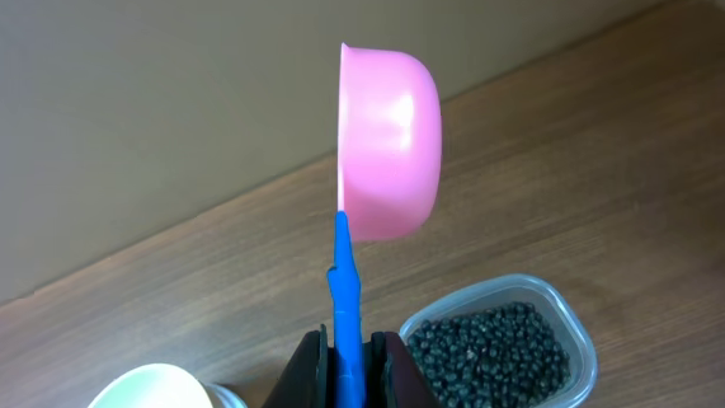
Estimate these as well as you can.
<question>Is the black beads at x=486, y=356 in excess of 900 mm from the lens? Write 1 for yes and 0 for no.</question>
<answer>0</answer>
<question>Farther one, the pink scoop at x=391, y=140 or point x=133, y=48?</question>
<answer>Looks like point x=133, y=48.</answer>
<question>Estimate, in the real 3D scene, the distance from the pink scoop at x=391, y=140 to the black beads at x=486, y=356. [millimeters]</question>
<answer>Straight line: 306 mm.</answer>
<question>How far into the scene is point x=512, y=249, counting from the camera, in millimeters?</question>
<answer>470 mm or so.</answer>
